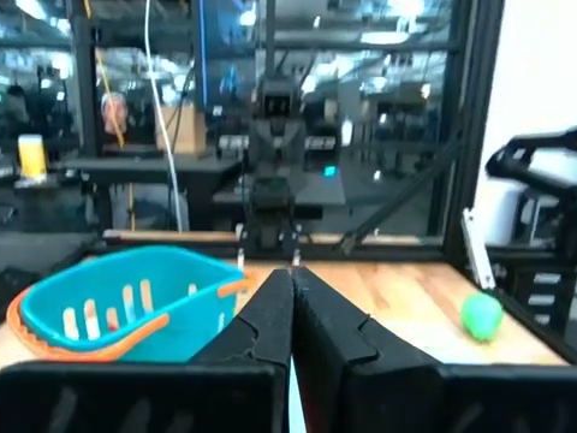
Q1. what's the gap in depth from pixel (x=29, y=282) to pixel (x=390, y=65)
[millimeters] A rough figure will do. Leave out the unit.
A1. 2921

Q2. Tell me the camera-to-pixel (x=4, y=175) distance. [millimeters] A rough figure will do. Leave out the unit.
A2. 1783

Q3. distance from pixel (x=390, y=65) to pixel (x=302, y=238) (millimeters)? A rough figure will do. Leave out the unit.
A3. 3124

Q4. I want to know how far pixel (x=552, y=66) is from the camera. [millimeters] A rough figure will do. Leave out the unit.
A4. 2866

